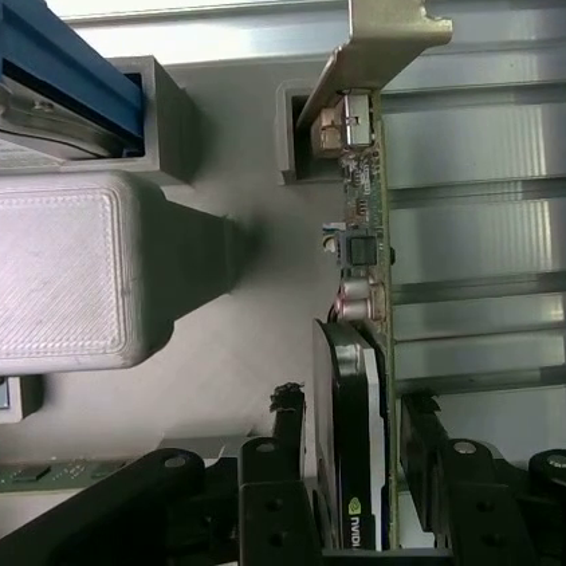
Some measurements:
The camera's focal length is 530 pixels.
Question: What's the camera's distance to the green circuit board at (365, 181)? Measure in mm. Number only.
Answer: 141

